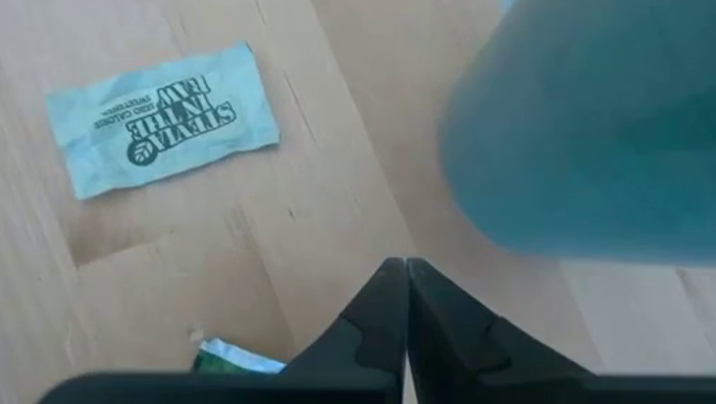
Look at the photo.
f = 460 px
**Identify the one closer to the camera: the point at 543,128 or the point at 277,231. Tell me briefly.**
The point at 543,128.

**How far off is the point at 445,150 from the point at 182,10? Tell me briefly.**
Just about 9.7cm.

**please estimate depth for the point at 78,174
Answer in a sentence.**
It's 12.8cm away.

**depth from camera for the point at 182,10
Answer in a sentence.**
It's 15.0cm away.

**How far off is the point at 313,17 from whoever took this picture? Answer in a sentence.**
It's roughly 16.0cm from the lens.

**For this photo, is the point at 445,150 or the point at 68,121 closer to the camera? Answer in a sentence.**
The point at 68,121 is in front.

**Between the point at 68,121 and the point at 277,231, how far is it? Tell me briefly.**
Looks like 6.6cm.

